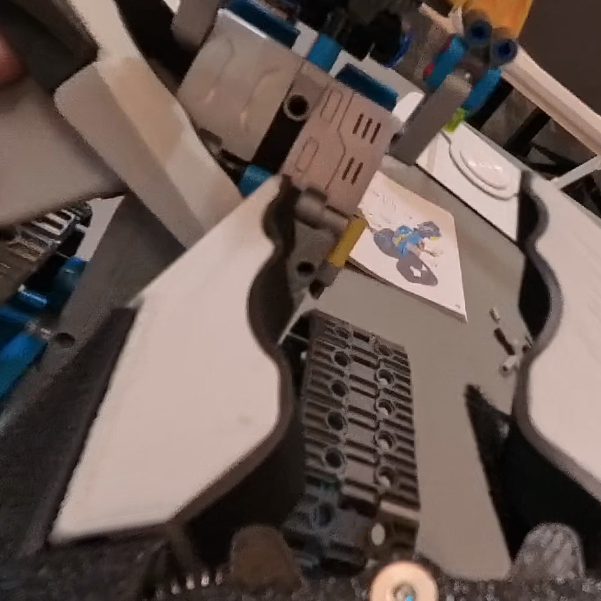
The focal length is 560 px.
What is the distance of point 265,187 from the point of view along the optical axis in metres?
0.13

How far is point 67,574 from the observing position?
6.7cm

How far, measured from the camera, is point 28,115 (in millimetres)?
146

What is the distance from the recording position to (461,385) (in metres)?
0.35

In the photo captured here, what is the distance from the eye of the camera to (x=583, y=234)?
0.10 m

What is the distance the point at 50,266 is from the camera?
7.13 inches
